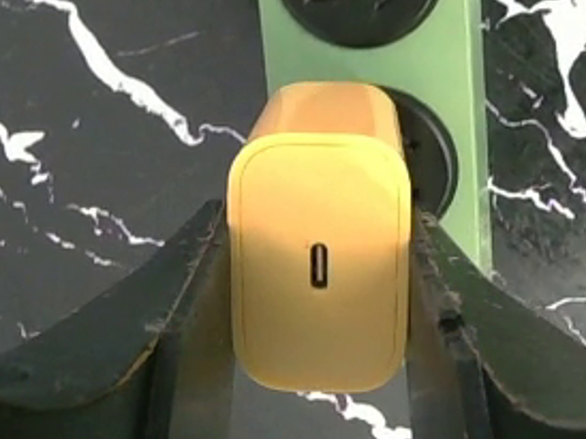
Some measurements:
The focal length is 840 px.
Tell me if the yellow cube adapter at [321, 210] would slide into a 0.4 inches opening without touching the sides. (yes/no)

No.

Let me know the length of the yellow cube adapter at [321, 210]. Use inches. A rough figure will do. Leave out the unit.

2

